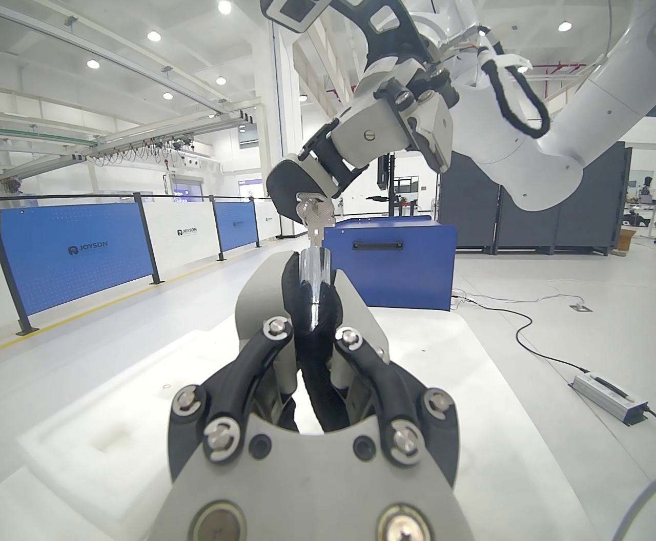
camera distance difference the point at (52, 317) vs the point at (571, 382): 4 ft
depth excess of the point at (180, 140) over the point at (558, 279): 11 ft
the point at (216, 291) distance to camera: 9 ft
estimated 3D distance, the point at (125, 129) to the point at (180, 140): 5 ft
